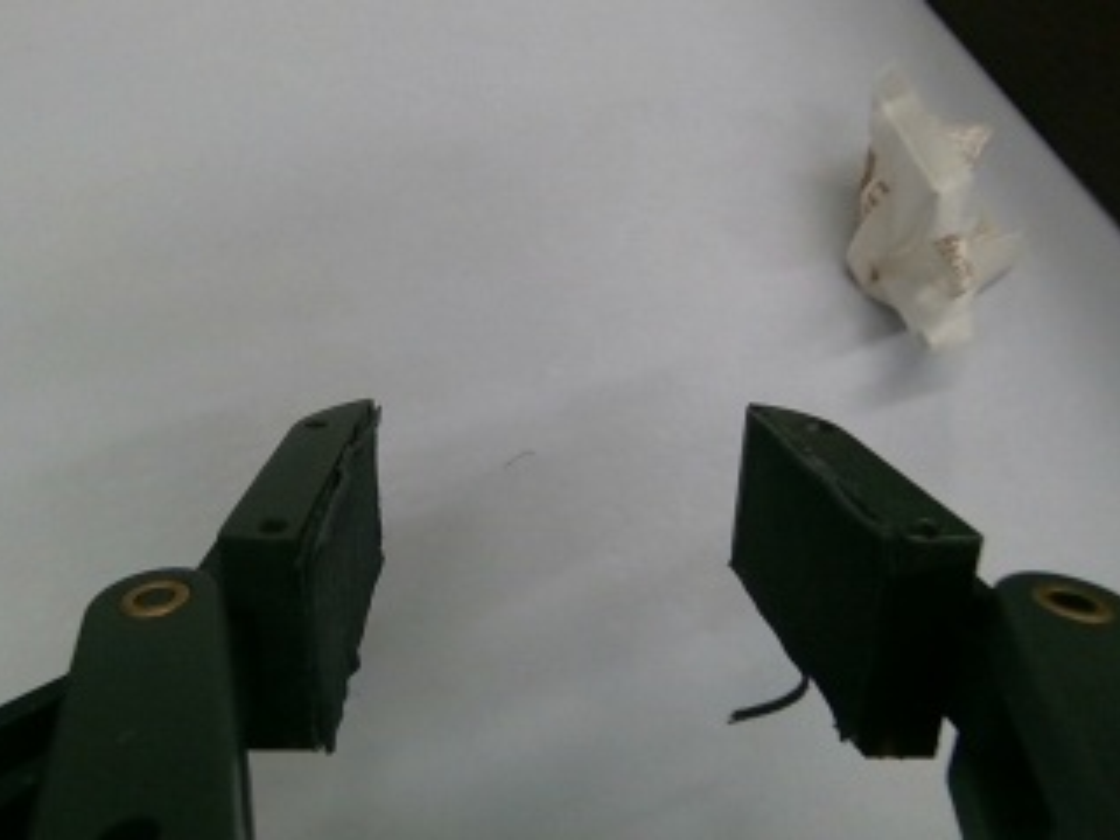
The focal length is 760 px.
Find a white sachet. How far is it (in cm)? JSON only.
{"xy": [929, 250], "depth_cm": 13.8}
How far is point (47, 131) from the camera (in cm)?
15.3
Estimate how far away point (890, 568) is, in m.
0.068
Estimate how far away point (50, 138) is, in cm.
15.2
